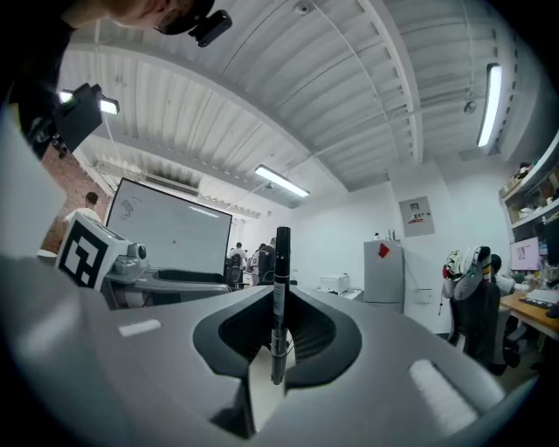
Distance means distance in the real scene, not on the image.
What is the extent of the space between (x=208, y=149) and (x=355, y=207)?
2863 millimetres

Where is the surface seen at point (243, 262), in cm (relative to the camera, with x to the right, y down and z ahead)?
(-108.1, 112.3, 358.5)

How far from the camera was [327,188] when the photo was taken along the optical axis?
2.85 metres

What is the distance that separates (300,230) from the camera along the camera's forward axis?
10.808ft

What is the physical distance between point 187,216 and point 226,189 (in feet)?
7.54

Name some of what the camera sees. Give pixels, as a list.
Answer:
- black marker [281, 288]

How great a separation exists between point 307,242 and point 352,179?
5.558 ft

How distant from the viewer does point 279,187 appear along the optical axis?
301.2cm

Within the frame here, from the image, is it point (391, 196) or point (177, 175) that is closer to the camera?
point (391, 196)

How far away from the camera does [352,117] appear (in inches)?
48.29

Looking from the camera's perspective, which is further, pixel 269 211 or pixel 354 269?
pixel 269 211

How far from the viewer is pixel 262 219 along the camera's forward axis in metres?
4.74

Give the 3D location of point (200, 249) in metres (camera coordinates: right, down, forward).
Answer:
(-0.787, 0.258, 1.157)

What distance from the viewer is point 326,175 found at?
2.45 meters

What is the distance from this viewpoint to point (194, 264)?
3.573 feet

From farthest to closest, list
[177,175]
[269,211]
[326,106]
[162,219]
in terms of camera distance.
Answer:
[269,211], [177,175], [326,106], [162,219]

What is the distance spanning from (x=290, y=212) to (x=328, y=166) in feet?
6.24

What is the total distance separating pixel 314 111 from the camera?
123.8cm
